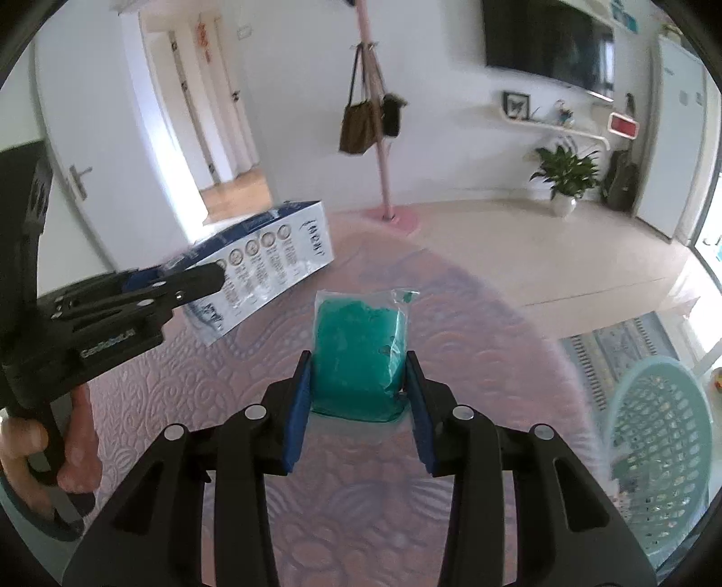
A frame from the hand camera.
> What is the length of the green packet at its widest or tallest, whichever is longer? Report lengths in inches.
Best guess, 2.2 inches.
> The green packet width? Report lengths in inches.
Something like 1.5 inches.
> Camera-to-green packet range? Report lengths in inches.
Its depth is about 4.5 inches.
